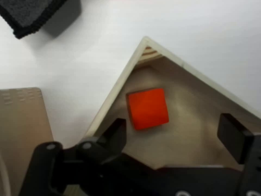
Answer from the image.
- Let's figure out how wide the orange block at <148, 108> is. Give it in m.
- 0.035 m
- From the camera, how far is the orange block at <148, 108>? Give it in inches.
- 7.0 in
